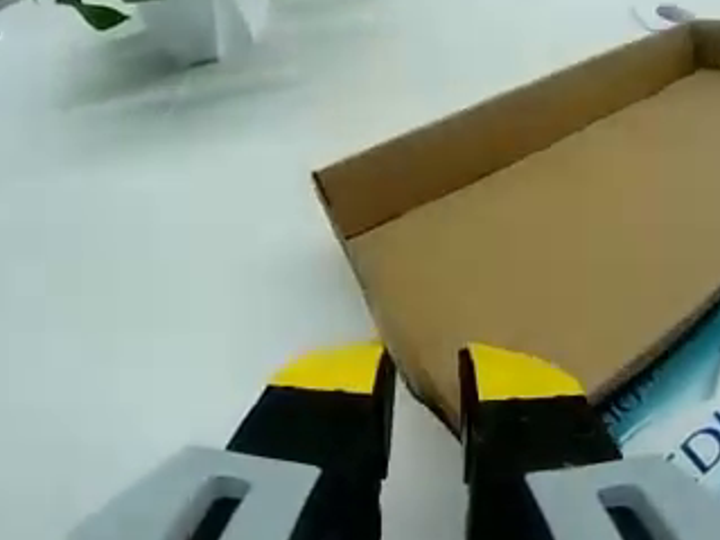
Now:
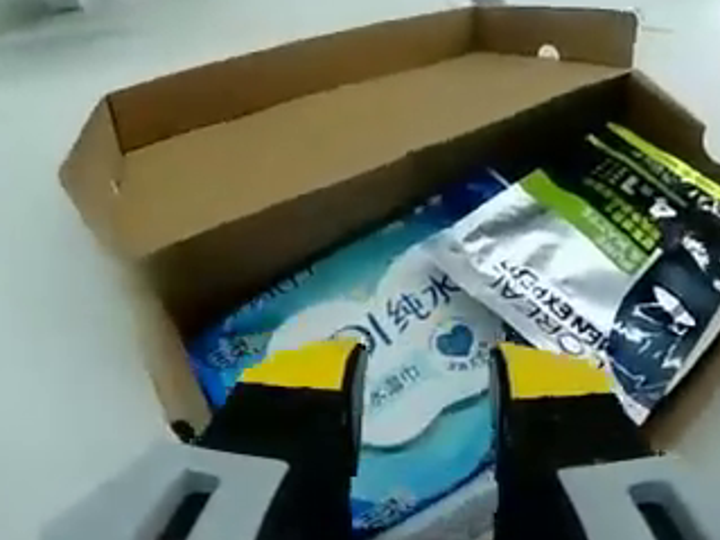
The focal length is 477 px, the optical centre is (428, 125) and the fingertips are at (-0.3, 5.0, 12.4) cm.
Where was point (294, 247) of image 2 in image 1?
[644, 362]
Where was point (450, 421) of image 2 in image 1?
out of view
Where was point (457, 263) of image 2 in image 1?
out of view
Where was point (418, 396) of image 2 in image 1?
out of view
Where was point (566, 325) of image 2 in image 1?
out of view
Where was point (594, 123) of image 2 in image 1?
out of view
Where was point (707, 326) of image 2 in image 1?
out of view
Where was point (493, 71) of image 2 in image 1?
out of view
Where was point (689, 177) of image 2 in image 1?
out of view
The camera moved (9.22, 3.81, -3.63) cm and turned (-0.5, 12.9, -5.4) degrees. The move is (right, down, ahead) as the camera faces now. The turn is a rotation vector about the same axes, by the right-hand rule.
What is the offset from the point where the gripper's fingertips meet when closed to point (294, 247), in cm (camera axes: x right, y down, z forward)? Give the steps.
In image 1: (644, 362)
Lens distortion: too large to triangulate
Estimated depth: about 19.1 cm
Right of the camera: about -5.6 cm
Down from the camera: about 5.1 cm
Offset = (right, down, depth) - fingertips = (-5.6, 5.1, 19.1) - (-0.3, 5.0, 12.4) = (-5.3, 0.1, 6.7) cm
If I closed now, would that point be between the fingertips? no
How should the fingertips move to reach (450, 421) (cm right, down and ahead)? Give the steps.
In image 1: out of view, so can't triangulate
Estimated depth: about 16.4 cm
Right of the camera: about 0.9 cm
Down from the camera: about 11.8 cm
Offset = (right, down, depth) - fingertips = (0.9, 11.8, 16.4) - (-0.3, 5.0, 12.4) = (1.2, 6.8, 4.0) cm
If I closed now, would that point be between the fingertips? no
